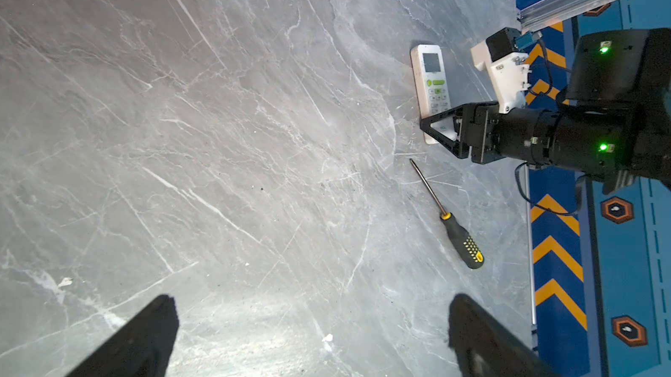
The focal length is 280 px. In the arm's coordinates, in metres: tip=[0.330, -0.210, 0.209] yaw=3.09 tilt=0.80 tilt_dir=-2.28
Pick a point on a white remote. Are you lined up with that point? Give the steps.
White remote: at (426, 53)
Spot straight below the gripper: (196, 237)
Error right in the picture ≈ 0.307 m
Error up in the picture ≈ 0.227 m
Picture right, in the arm's axes = (cos(yaw), sin(yaw)) = (cos(3.09), sin(3.09)) = (-0.999, 0.052)
Picture up, in the arm's axes = (-sin(yaw), cos(yaw)) = (-0.052, -0.999)
Move = error right × picture right + error up × picture up = 0.307 × (-0.999, 0.052) + 0.227 × (-0.052, -0.999) = (-0.318, -0.211) m
Target = tip + move = (0.330, -0.210) + (-0.318, -0.211) = (0.012, -0.421) m
Length of the move = √((-0.318)² + (-0.211)²) = 0.382 m
Lined up (within 0.02 m)? 0.382 ≥ 0.02, so no
